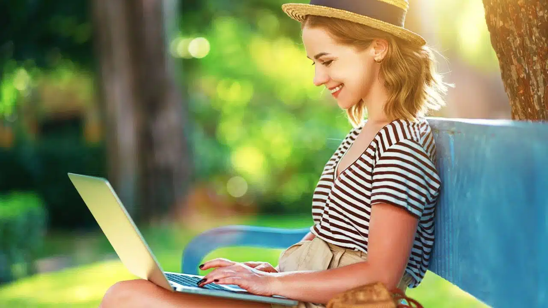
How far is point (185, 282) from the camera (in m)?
2.828
